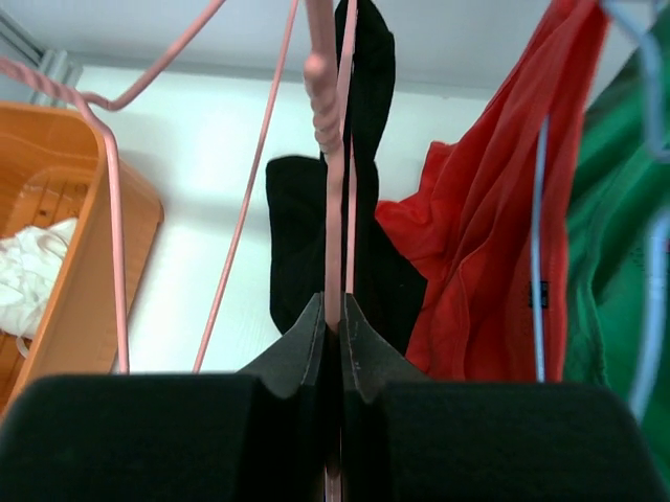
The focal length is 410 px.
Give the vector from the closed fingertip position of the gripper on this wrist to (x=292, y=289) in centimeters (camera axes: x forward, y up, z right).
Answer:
(36.8, -2.4, -5.4)

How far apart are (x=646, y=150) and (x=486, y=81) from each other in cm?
41.8

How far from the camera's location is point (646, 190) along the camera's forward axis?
234 millimetres

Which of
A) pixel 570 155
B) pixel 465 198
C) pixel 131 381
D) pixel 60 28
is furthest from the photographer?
pixel 60 28

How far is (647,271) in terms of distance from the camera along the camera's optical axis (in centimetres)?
25.9

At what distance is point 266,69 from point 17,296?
0.491m

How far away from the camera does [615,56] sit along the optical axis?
50.4 centimetres

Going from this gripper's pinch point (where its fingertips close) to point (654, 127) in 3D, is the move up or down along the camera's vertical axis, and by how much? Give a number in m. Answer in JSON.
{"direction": "up", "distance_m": 0.085}

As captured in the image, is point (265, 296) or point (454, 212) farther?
point (265, 296)

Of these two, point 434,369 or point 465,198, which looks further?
point 465,198

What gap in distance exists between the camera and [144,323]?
0.563 meters

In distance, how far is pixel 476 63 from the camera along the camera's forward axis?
560 millimetres

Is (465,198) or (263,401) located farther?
(465,198)

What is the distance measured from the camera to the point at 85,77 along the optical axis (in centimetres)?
70.5

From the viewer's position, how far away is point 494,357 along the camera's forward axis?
1.090 ft

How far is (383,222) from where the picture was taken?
529mm

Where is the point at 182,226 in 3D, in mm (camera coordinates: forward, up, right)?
(597, 44, -225)

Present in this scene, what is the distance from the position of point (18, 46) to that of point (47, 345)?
24.33 inches

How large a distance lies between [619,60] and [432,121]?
236 millimetres

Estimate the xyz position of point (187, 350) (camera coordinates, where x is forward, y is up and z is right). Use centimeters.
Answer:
(54.5, -12.7, -19.9)

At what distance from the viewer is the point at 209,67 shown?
675 millimetres

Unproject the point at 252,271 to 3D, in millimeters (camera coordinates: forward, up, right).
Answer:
(565, -21, -115)

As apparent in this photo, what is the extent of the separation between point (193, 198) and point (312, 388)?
1.935 ft

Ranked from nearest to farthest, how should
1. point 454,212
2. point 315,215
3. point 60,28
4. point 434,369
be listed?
point 434,369, point 454,212, point 315,215, point 60,28

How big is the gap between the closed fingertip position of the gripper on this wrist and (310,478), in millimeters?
81

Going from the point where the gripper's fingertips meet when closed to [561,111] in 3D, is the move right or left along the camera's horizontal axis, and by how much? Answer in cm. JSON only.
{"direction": "right", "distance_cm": 12.6}

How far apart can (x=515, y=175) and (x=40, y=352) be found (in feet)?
1.499
